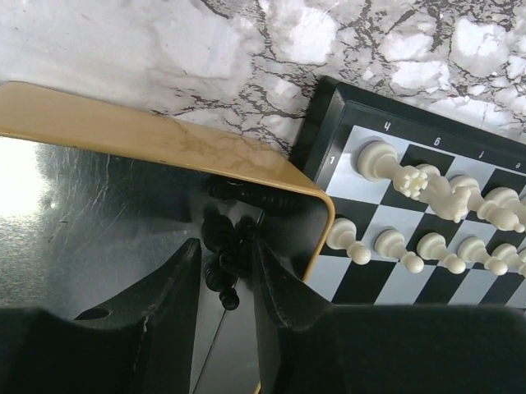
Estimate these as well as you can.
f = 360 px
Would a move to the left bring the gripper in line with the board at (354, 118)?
No.

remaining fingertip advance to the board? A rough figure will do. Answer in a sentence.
Along the gripper's pointing direction, the board lies ahead of the fingertips by 37 mm.

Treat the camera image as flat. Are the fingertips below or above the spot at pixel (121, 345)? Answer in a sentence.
The fingertips appear above the spot at pixel (121, 345) in the camera image.

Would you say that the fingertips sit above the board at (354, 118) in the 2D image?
No.

